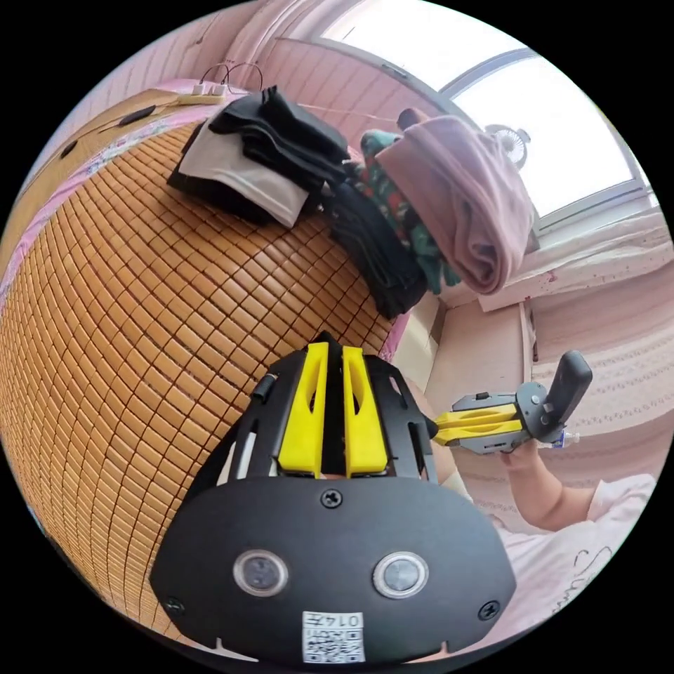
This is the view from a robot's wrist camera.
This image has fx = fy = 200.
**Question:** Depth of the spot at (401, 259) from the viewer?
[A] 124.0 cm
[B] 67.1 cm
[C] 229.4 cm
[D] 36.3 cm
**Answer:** D

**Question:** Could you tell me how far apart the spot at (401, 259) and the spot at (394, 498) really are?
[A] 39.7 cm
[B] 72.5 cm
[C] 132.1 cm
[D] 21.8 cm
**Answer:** A

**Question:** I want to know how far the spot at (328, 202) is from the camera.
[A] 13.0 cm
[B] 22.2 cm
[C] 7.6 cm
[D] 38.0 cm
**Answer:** D

